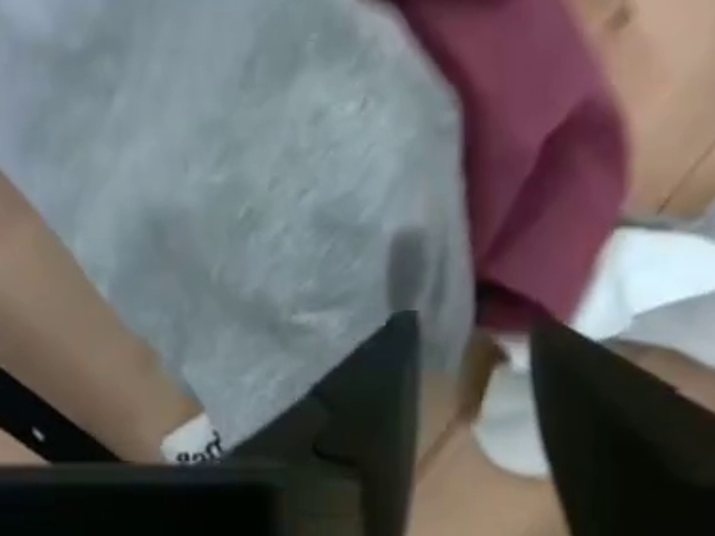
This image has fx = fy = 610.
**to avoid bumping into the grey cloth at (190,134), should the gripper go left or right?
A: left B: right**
B

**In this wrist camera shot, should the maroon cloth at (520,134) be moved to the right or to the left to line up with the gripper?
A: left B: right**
A

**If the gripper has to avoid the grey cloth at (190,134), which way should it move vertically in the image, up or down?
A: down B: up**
A

